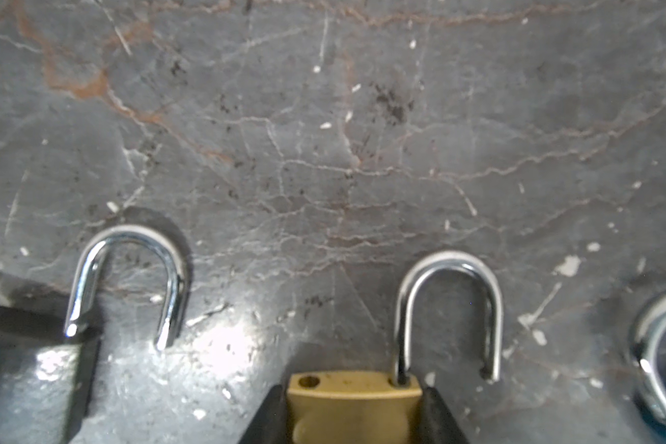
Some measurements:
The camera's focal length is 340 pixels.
Input: Suppose something hits the black padlock at (20, 358) on the side next to the brass padlock at (352, 409). Does the black padlock at (20, 358) move right or left in the image?
Output: left
Input: Suppose the brass padlock at (352, 409) slid a tiny bit right within the picture. Would its on-screen distance from the black padlock at (20, 358) grow?
Output: yes
